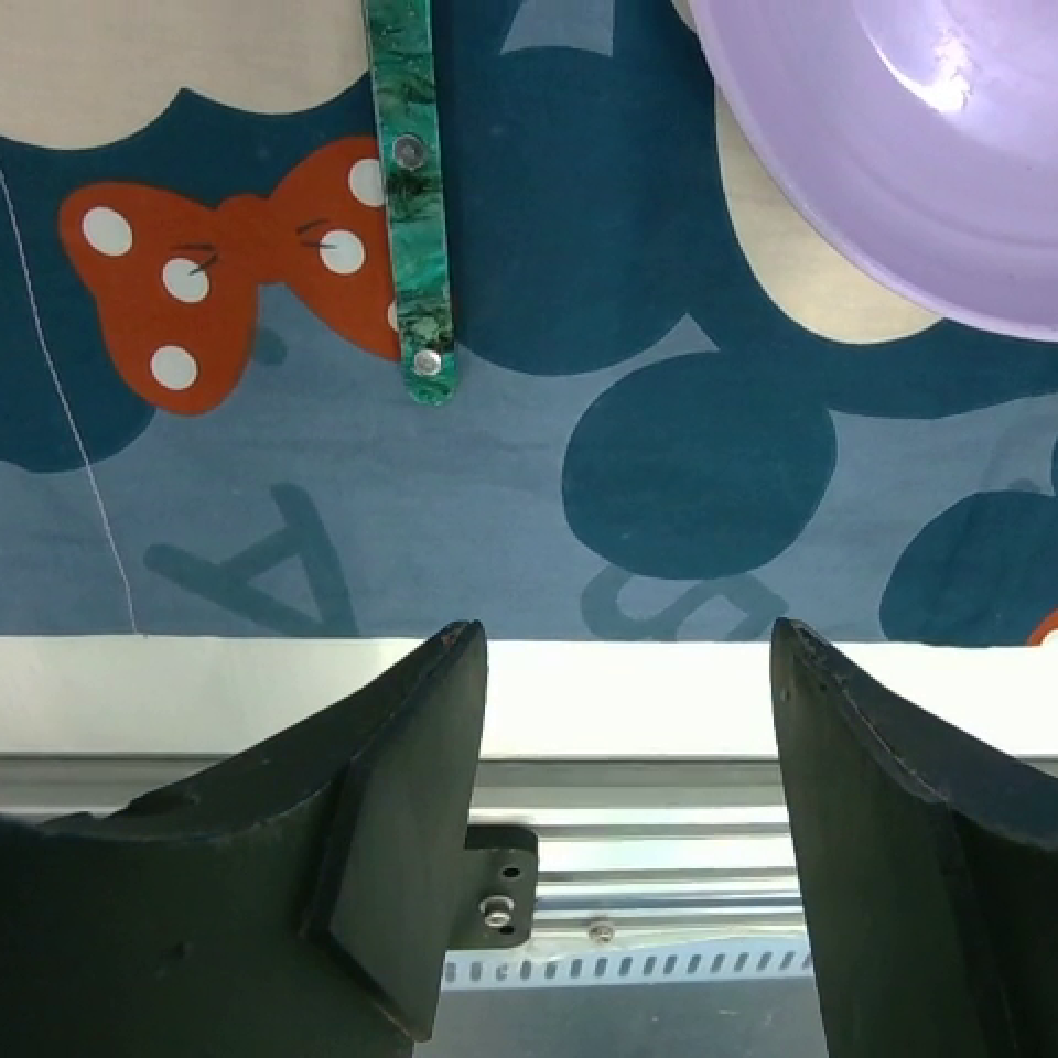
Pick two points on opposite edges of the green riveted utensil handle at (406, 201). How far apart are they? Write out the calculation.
Real size ~ 1.1 cm
Edges: (387, 203), (442, 199)
Size in pixels = sqrt((442 - 387)**2 + (203 - 199)**2) = 55 px
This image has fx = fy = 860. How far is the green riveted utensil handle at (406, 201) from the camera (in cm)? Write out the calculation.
Depth = focal length * real size / size in pixels = 860 * 1.1 / 55 = 17.2 cm
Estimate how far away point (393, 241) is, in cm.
17.8
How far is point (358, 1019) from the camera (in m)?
0.082
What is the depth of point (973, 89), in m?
0.173
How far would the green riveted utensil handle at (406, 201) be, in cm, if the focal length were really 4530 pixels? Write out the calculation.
Depth = focal length * real size / size in pixels = 4530 * 1.1 / 55 = 90.6 cm
